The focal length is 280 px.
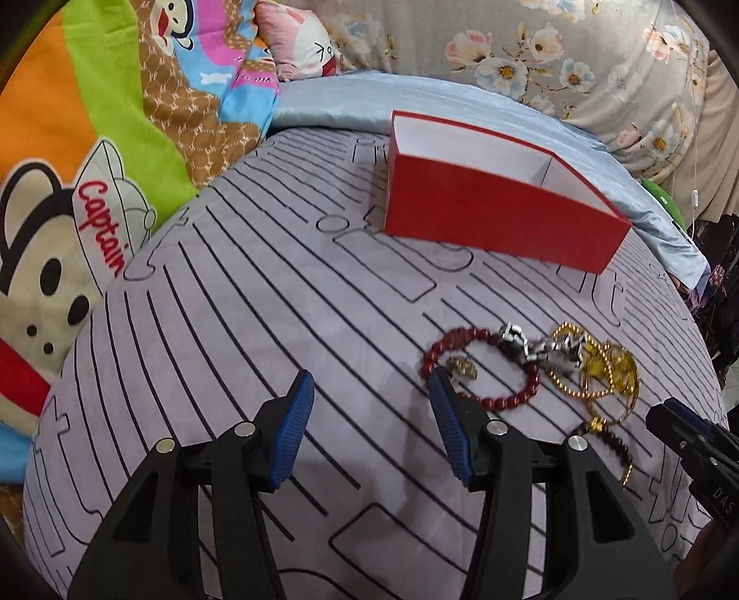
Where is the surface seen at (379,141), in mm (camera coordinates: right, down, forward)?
(14, -232, 369)

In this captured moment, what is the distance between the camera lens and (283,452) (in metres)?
0.072

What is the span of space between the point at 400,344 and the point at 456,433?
0.074 m

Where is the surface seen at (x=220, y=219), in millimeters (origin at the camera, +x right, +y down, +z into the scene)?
(-124, -67, 207)

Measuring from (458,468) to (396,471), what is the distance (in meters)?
0.046

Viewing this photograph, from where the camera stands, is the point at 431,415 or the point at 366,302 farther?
the point at 366,302

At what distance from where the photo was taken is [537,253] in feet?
0.683

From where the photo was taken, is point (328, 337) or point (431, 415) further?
point (328, 337)

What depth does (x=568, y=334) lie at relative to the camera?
159mm

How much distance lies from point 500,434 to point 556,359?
98 mm

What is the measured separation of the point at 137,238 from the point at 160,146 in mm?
118

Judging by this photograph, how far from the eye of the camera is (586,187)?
0.759ft

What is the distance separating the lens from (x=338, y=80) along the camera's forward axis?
68.8cm

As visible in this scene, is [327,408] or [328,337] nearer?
[327,408]

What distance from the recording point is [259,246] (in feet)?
0.619

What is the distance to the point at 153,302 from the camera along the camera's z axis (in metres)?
0.146

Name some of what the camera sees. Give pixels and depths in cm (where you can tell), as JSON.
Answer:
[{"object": "brown bead bracelet", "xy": [609, 443]}, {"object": "red box", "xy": [499, 213], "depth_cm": 18.5}, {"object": "dark red bead bracelet", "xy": [480, 369]}, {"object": "pale blue quilt", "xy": [393, 101], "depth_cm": 46.8}, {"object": "cartoon monkey blanket", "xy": [93, 161]}]

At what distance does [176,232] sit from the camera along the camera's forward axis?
192mm
